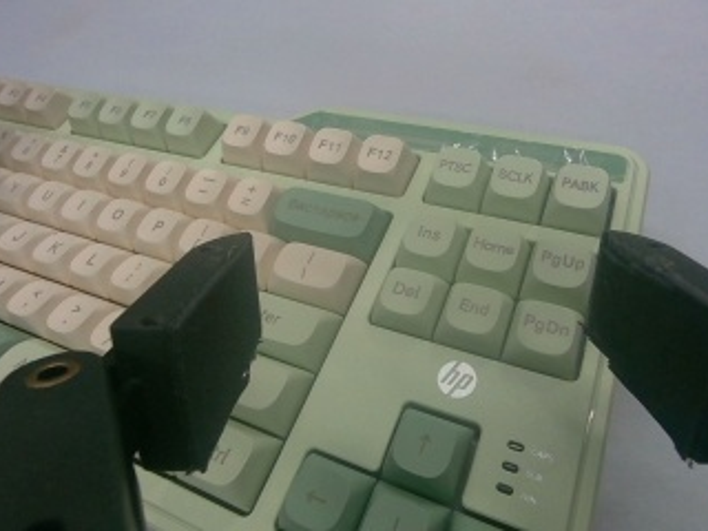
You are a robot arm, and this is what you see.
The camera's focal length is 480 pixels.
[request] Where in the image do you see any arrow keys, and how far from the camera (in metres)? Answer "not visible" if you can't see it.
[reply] column 425, row 448, 0.11 metres
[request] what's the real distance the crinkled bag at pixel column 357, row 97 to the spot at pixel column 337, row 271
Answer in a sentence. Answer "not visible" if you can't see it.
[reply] not visible
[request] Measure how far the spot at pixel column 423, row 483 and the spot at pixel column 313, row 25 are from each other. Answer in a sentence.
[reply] Going straight from the spot at pixel column 423, row 483 to the spot at pixel column 313, row 25 covers 0.29 metres.
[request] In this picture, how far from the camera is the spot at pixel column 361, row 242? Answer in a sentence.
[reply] The distance between the lens and the spot at pixel column 361, row 242 is 0.15 metres.
